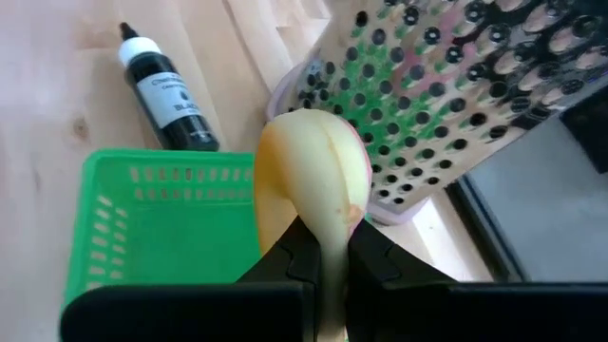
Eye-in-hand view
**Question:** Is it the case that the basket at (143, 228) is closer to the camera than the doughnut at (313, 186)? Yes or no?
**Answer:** no

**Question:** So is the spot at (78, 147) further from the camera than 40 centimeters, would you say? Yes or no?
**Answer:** no

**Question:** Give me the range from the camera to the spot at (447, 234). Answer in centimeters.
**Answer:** 27.9 centimeters

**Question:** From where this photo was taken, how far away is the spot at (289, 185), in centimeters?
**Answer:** 8.9 centimeters

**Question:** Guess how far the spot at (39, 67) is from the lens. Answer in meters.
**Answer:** 0.215 meters

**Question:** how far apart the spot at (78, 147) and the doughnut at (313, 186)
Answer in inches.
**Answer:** 7.7 inches

